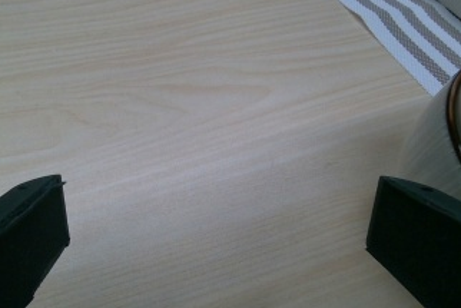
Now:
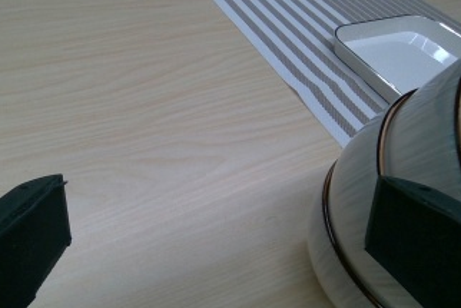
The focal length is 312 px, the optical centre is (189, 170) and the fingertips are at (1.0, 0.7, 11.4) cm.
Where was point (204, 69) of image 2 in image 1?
out of view
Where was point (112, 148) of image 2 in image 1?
[127, 70]
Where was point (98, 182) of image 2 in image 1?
[108, 110]
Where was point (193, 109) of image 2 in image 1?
[230, 31]
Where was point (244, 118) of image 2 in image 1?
[294, 44]
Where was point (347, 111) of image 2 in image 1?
[425, 42]
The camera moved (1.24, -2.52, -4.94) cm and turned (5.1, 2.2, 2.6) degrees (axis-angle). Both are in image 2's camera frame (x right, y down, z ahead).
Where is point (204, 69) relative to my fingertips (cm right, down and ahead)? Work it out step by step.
In image 1: out of view, so can't triangulate
Depth by eye ≈ 31.4 cm
Right of the camera = (x - centre x) * depth / focal length = (204 - 189) * 31.4 / 312 = 1.5 cm
Down from the camera = (y - centre y) * depth / focal length = (69 - 170) * 31.4 / 312 = -10.2 cm
Offset = (right, down, depth) - fingertips = (1.5, -10.2, 31.4) - (1.0, 0.7, 11.4) = (0.5, -10.9, 20.0) cm
Between the fingers? no
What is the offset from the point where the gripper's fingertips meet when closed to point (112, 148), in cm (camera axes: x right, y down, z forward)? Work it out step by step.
In image 1: (127, 70)
Lens distortion: small
Corrected for the turn = (127, 70) rotated by (-5.1, -2.2, -2.6) degrees = (112, 102)
Disparity in y = 102 - 148 = -46 px
Pixels from centre = 102 - 170 = -68 px
Depth = (focal length * move down - pixels from centre * move ahead) / disparity = (312 * (-2.52) - (-68) * (-4.94)) / (-46) = (-786.24 - 335.92) / (-46) = -1122.16 / (-46) = 24.4 cm
Right of the camera = (x - centre x) * depth / focal length = (112 - 189) * 24.4 / 312 = -6.0 cm
Down from the camera = (y - centre y) * depth / focal length = (148 - 170) * 24.4 / 312 = -1.7 cm
Offset = (right, down, depth) - fingertips = (-6.0, -1.7, 24.4) - (1.0, 0.7, 11.4) = (-7.0, -2.4, 13.0) cm
Between the fingers? no
